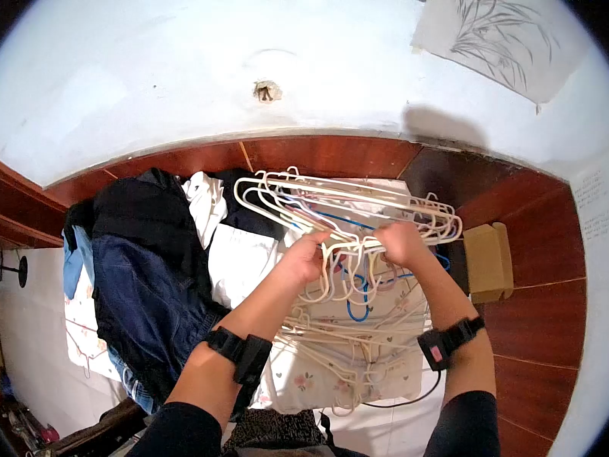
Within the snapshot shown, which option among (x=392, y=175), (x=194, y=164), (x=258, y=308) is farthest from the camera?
(x=392, y=175)

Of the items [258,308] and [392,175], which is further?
[392,175]

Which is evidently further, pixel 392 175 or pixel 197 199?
pixel 392 175

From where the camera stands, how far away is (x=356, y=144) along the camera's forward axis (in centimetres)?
48.0

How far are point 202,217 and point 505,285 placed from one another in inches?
55.60

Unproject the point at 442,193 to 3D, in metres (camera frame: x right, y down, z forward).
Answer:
(0.808, -0.214, 1.192)

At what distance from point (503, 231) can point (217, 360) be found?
142.6cm

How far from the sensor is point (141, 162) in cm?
49.3

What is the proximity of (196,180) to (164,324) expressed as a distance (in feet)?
1.145

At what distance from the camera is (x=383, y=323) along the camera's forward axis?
1.631ft

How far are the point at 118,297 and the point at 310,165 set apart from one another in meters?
0.577

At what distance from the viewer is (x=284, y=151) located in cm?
50.1

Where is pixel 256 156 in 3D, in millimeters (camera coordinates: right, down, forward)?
(-109, -167, 512)

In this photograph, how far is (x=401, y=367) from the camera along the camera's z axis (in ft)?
1.566

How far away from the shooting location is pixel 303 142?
0.472 m

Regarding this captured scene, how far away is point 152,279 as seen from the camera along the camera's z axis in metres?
0.425

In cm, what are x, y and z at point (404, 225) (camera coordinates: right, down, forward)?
(18.9, -0.7, 41.7)

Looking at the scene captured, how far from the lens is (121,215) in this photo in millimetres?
475

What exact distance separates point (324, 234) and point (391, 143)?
25.6cm

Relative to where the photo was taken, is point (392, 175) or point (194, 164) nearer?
point (194, 164)

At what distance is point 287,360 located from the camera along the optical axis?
1.581ft

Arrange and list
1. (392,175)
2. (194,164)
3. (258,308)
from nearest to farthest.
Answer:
(258,308), (194,164), (392,175)

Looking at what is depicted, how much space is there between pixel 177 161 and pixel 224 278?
31.8cm
